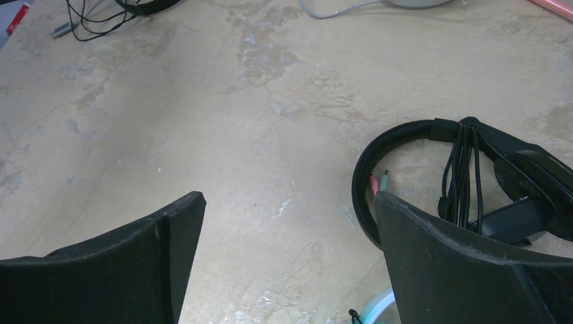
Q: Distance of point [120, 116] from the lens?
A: 45.4 centimeters.
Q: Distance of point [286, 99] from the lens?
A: 39.6 centimeters.
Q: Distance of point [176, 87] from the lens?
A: 44.7 centimeters.
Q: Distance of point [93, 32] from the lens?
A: 53.3 centimeters.
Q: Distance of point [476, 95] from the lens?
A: 34.0 centimeters.
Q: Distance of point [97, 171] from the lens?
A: 42.9 centimeters.
